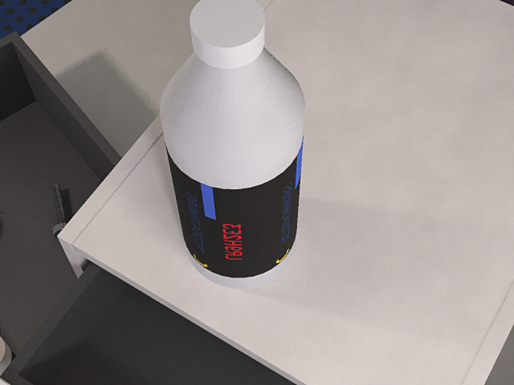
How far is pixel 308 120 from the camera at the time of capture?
528 mm

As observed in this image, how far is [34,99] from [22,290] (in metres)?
0.271

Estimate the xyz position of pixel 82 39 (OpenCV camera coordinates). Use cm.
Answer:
(-24.3, -21.3, 111.0)

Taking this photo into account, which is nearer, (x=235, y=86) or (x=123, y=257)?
(x=235, y=86)

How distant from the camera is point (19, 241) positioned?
94.9 centimetres

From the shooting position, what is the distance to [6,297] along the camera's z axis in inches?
35.92

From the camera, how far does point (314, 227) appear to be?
48.8 cm

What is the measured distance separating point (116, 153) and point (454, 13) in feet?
1.402

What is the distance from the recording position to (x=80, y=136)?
0.932 meters

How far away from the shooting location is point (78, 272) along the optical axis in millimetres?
526

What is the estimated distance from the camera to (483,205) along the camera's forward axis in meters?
0.494

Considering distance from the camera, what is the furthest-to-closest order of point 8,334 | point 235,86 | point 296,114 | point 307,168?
point 8,334 > point 307,168 > point 296,114 > point 235,86

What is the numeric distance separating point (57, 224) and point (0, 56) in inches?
8.49

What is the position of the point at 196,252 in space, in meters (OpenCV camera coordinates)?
(-0.034, 0.034, 0.449)

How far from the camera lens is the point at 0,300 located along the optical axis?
35.86 inches

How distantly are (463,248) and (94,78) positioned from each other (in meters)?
0.713

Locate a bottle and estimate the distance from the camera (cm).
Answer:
(234, 147), 34.8 cm
